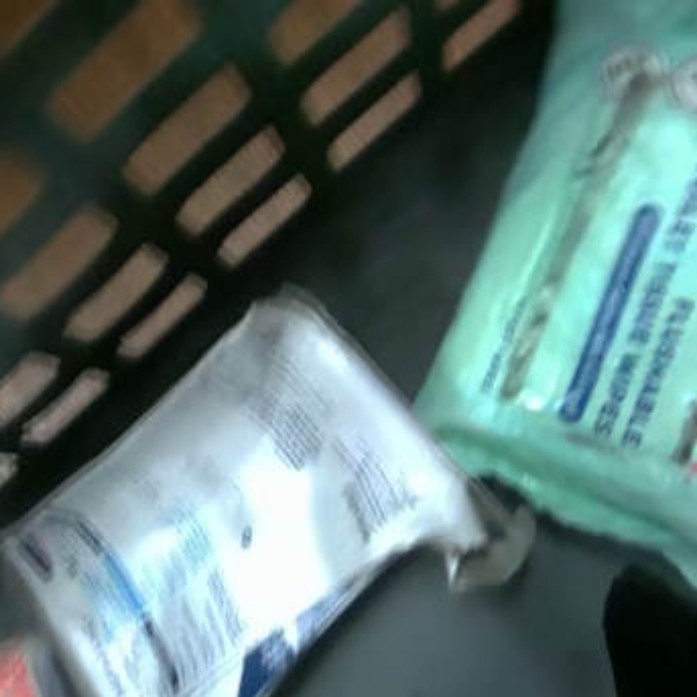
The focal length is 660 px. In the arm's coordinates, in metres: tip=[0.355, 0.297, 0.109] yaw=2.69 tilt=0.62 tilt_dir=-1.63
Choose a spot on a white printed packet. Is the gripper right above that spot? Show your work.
White printed packet: pixel (255, 511)
Going straight down, the gripper lands at: (333, 545)
Error right in the image ≈ -0.017 m
Error up in the image ≈ 0.007 m
Image right, in the arm's axes = (cos(yaw), sin(yaw)) = (cos(2.69), sin(2.69)) = (-0.900, 0.436)
Image up, in the arm's axes = (-sin(yaw), cos(yaw)) = (-0.436, -0.900)
Move = error right × image right + error up × image up = -0.017 × (-0.900, 0.436) + 0.007 × (-0.436, -0.900) = (0.012, -0.014) m
Goal = tip + move = (0.355, 0.297) + (0.012, -0.014) = (0.367, 0.283) m
Length of the move = √(0.012² + (-0.014)²) = 0.018 m
Lined up (within 0.02 m)? 0.018 < 0.02, so yes
